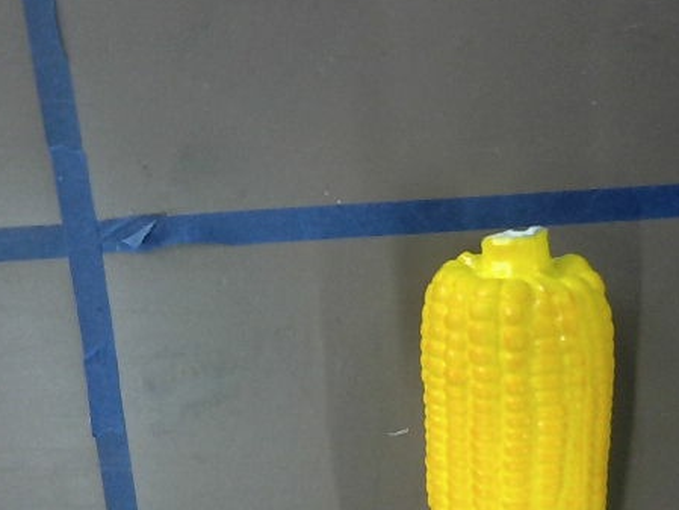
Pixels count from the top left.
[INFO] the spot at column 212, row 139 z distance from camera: 20.3 cm
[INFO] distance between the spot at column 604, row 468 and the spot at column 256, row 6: 15.6 cm
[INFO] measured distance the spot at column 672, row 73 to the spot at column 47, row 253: 18.6 cm
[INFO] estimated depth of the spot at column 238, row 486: 22.3 cm
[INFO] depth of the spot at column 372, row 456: 22.0 cm
